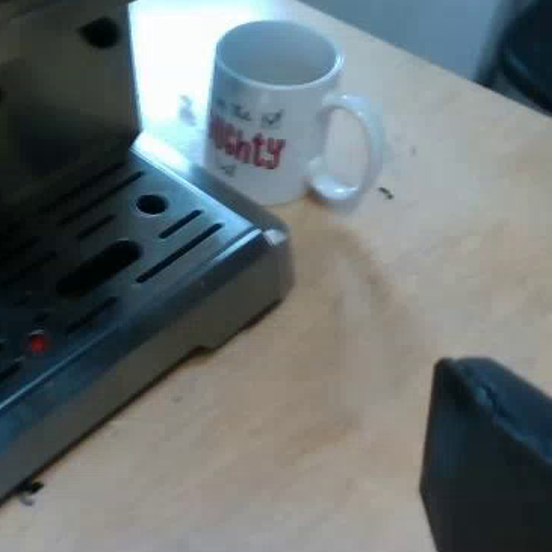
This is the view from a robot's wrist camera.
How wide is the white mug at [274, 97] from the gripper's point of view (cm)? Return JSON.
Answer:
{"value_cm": 10.3}
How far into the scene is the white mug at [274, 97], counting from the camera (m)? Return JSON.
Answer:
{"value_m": 0.540}
